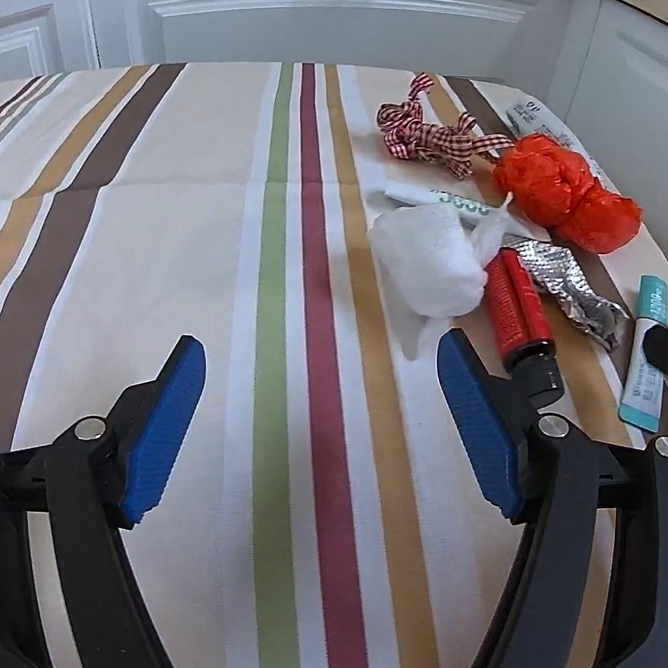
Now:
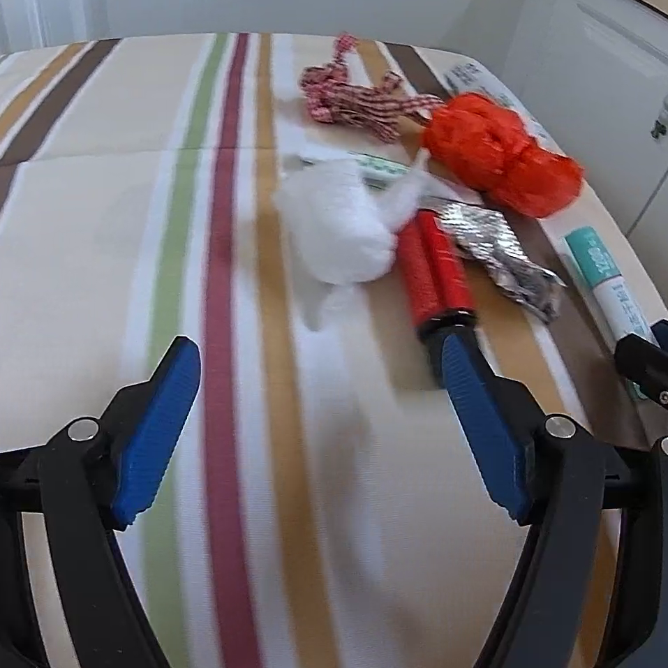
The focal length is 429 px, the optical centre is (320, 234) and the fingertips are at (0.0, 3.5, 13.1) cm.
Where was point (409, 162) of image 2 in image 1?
[482, 200]
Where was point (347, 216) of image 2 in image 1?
[448, 255]
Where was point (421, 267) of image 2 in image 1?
[507, 302]
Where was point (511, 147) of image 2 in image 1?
[578, 188]
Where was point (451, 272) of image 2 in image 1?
[533, 306]
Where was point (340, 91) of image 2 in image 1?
[417, 129]
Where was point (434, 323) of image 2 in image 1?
[519, 353]
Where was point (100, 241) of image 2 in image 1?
[193, 271]
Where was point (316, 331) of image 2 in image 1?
[414, 360]
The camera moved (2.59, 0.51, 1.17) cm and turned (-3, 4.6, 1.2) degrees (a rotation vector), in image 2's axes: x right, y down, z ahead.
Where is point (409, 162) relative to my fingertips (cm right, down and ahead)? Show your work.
In image 1: (482, 200)
Lens distortion: too large to triangulate
Depth ≈ 23.7 cm
Right of the camera = (x − centre x) × depth / focal length = (409 − 320) × 23.7 / 429 = 4.9 cm
Down from the camera = (y − centre y) × depth / focal length = (162 − 234) × 23.7 / 429 = -4.0 cm
Offset = (right, down, depth) − fingertips = (4.9, -4.0, 23.7) − (0.0, 3.5, 13.1) = (4.9, -7.5, 10.6) cm
Would closing now pinch that exact spot? no
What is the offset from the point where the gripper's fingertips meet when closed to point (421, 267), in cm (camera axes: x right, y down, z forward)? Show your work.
In image 1: (507, 302)
Lens distortion: too large to triangulate
Depth ≈ 15.6 cm
Right of the camera = (x − centre x) × depth / focal length = (421 − 320) × 15.6 / 429 = 3.7 cm
Down from the camera = (y − centre y) × depth / focal length = (267 − 234) × 15.6 / 429 = 1.2 cm
Offset = (right, down, depth) − fingertips = (3.7, 1.2, 15.6) − (0.0, 3.5, 13.1) = (3.7, -2.3, 2.5) cm
Would closing now pinch that exact spot? no
